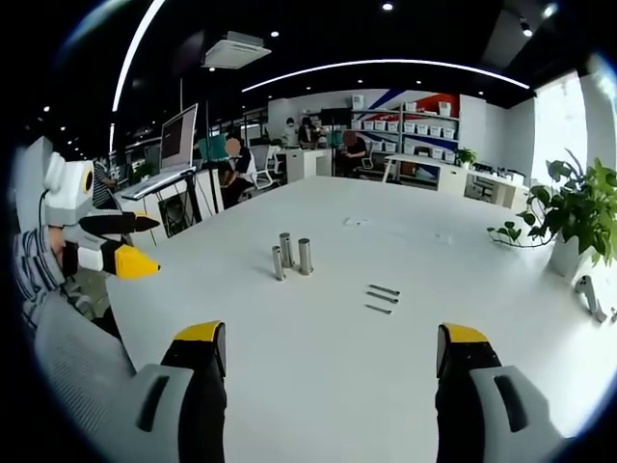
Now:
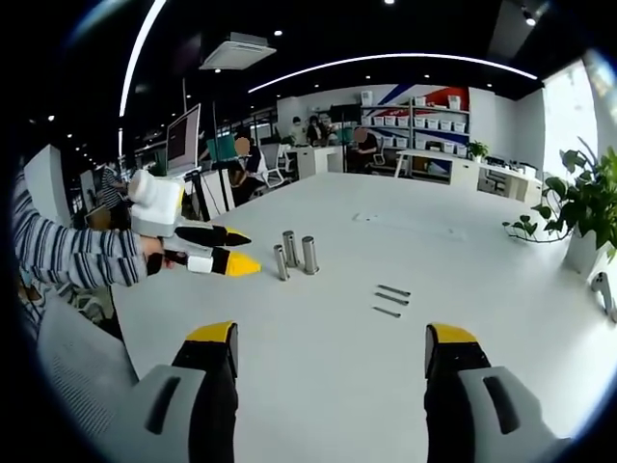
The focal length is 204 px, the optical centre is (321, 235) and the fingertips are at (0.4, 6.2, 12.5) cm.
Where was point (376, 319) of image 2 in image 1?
[367, 317]
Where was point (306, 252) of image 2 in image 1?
[301, 253]
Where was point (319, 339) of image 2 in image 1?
[316, 334]
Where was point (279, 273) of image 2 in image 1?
[275, 273]
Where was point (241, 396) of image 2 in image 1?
[230, 396]
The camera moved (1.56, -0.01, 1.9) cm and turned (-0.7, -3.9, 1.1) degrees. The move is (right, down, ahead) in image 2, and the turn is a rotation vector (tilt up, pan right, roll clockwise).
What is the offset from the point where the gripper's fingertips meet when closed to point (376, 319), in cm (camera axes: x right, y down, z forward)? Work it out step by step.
Match in image 1: (367, 317)
Lens distortion: small
Corrected for the turn = (367, 317) rotated by (0.7, 3.9, -1.1) degrees = (383, 315)
Parallax in x = 383 - 376 = 7 px, too small to triangulate
Estimated depth ~ 24.5 cm
Right of the camera ~ 7.2 cm
Down from the camera ~ 10.9 cm
Offset = (right, down, depth) - fingertips = (7.2, 10.9, 24.5) - (0.4, 6.2, 12.5) = (6.8, 4.7, 12.0) cm
If I closed now, would that point be between the fingertips? no
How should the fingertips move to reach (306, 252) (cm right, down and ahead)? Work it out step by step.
Match in image 1: (301, 253)
Lens distortion: small
Corrected for the turn = (301, 253) rotated by (0.7, 3.9, -1.1) degrees = (315, 251)
Parallax in x = 315 - 306 = 9 px, too small to triangulate
Estimated depth ~ 32.4 cm
Right of the camera = (x - centre x) * depth / focal length = (306 - 321) * 32.4 / 204 = -2.4 cm
Down from the camera = (y - centre y) * depth / focal length = (252 - 235) * 32.4 / 204 = 2.7 cm
Offset = (right, down, depth) - fingertips = (-2.4, 2.7, 32.4) - (0.4, 6.2, 12.5) = (-2.8, -3.5, 19.9) cm
If I closed now, would that point be between the fingertips? no
